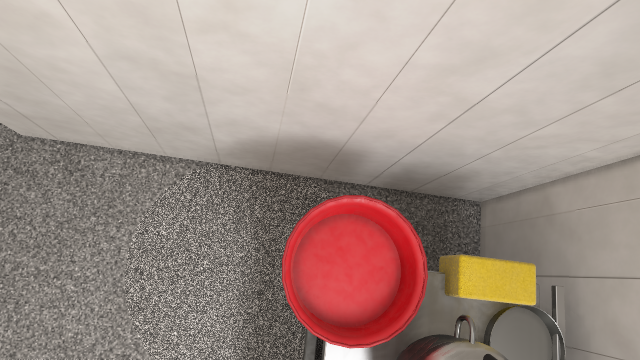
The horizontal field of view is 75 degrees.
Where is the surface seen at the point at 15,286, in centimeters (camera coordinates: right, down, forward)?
(-158.8, 55.5, 216.8)

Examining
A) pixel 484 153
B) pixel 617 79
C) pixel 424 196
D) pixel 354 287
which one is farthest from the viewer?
pixel 424 196

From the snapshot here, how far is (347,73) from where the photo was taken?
4.045 ft

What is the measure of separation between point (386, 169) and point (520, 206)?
0.788 m

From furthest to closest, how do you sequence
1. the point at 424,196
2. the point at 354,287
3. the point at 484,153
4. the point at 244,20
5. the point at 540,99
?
the point at 424,196, the point at 484,153, the point at 354,287, the point at 540,99, the point at 244,20

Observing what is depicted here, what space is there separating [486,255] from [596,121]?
136.8 centimetres

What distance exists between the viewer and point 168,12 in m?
1.030

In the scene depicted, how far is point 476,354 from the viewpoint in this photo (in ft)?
4.343

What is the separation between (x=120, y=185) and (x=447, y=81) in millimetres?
1918

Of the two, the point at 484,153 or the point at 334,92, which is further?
the point at 484,153

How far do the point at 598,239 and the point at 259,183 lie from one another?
172.2 cm

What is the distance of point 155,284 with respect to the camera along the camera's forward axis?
7.485 feet

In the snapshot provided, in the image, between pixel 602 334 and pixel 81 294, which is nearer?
pixel 602 334

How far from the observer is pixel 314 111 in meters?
1.542

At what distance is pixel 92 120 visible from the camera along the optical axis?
1935 mm

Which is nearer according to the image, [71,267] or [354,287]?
[354,287]

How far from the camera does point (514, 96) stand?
126.0 centimetres

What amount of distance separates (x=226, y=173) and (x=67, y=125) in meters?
0.841

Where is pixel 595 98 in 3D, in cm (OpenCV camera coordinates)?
(80.7, -23.9, 121.7)

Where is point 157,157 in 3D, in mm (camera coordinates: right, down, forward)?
(-949, -131, 2427)

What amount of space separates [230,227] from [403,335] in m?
1.220

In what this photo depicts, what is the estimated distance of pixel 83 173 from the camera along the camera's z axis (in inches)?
92.14

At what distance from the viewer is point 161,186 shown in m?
2.396
